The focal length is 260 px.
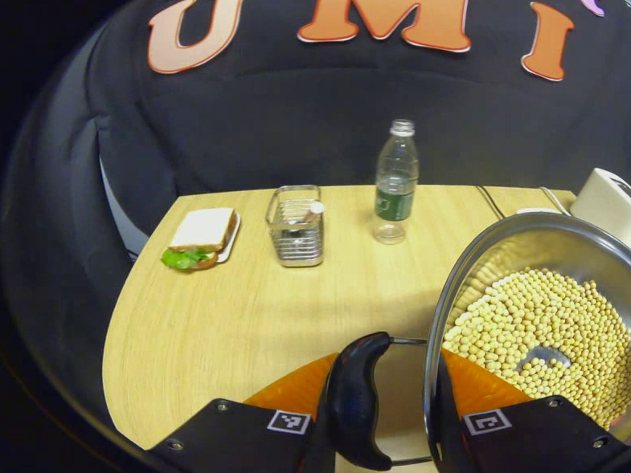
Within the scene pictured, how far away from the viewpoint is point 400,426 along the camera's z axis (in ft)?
0.571

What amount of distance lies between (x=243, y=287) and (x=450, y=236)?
1.069 feet

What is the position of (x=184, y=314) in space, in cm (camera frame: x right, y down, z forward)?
(-18.3, 11.4, 30.0)

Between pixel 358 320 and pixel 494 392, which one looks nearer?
pixel 494 392

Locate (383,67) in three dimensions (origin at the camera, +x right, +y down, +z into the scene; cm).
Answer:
(9.2, -32.9, 34.1)

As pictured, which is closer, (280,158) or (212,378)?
(212,378)

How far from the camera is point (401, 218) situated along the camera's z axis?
342 millimetres

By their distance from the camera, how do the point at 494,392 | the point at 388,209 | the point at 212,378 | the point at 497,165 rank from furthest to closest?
the point at 497,165 > the point at 388,209 > the point at 212,378 > the point at 494,392

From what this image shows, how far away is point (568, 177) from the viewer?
43.8 centimetres

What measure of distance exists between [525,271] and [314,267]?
260 millimetres

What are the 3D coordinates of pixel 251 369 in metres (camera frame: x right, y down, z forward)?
(-0.080, 0.161, 0.242)

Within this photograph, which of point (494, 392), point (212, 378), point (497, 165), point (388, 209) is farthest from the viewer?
point (497, 165)

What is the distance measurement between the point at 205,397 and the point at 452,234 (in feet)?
1.444

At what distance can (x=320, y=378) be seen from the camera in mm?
101

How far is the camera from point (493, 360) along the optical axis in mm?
126

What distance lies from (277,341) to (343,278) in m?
0.127

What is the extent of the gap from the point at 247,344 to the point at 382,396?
6.24 inches

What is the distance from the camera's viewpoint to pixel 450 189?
487 millimetres

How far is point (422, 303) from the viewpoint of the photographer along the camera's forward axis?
0.285m

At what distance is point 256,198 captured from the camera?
0.518m

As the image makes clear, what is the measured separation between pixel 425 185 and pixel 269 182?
0.345 m

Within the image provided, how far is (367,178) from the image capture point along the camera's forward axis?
0.540 m

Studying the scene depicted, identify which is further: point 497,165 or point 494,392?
point 497,165
